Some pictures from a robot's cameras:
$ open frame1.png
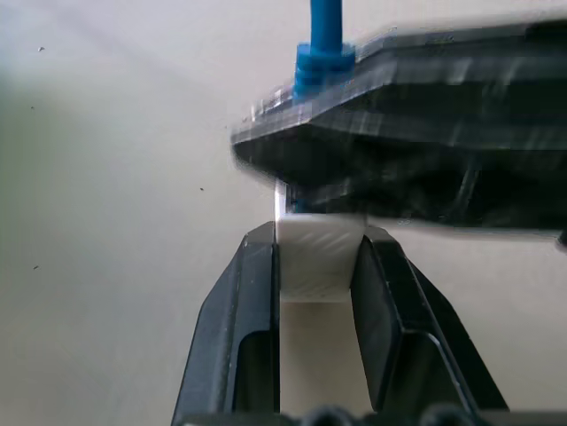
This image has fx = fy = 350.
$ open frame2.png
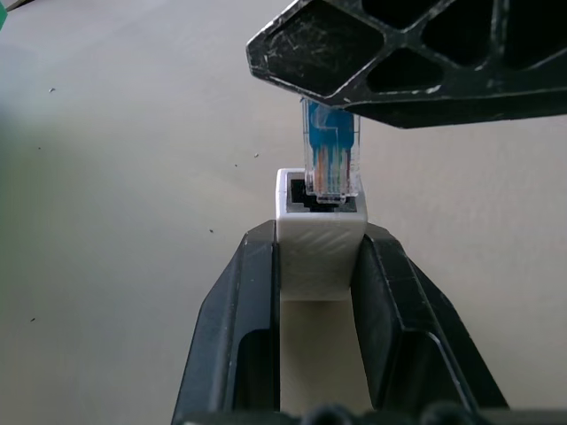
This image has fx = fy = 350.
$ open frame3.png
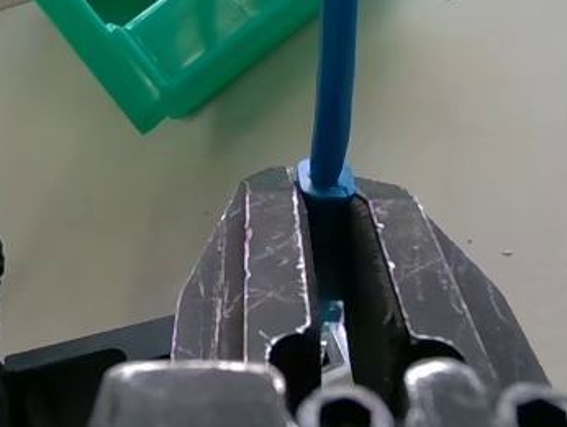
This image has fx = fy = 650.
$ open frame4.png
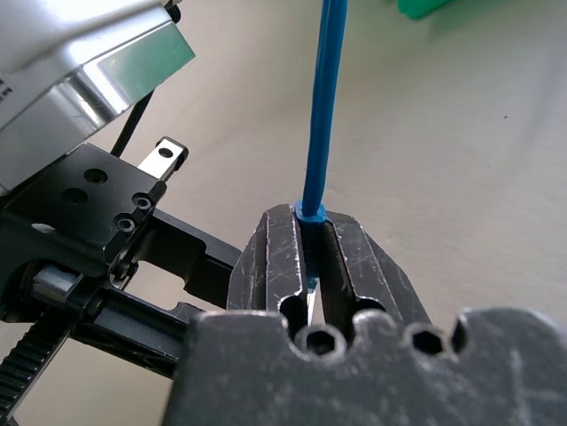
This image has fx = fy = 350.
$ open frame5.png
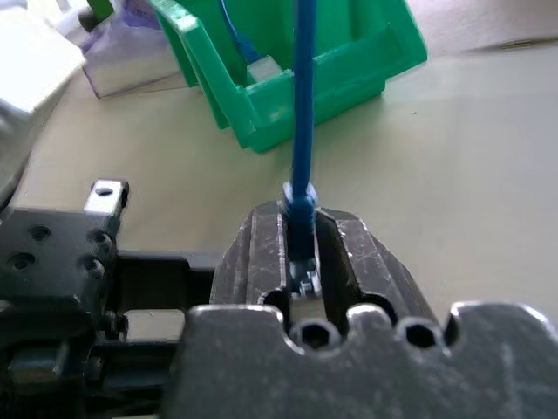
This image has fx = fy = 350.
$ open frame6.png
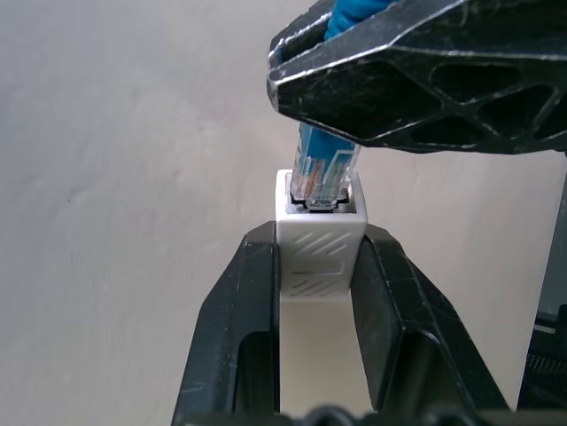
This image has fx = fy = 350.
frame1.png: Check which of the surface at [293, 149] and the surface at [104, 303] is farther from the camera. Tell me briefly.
Probably the surface at [104, 303].
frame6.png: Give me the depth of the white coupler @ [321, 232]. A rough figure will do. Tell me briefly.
Roughly 3 inches from the viewpoint.
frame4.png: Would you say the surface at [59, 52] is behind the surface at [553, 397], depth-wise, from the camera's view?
yes
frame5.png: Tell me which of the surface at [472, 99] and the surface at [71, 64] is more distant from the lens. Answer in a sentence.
The surface at [472, 99] is more distant.
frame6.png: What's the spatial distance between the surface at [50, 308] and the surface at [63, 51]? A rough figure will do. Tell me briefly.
3 inches or so.
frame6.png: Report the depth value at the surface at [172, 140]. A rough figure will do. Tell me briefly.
Estimated at 4 inches.
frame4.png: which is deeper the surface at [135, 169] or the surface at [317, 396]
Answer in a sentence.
That would be the surface at [135, 169].
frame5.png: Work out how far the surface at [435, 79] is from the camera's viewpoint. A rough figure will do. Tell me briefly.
9 inches, roughly.
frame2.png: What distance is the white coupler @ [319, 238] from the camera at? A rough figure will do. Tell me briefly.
Maybe 3 inches.
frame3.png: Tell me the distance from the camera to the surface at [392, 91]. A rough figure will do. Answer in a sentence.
The surface at [392, 91] sits about 8 inches away.
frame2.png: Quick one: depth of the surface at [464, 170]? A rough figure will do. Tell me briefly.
About 5 inches.
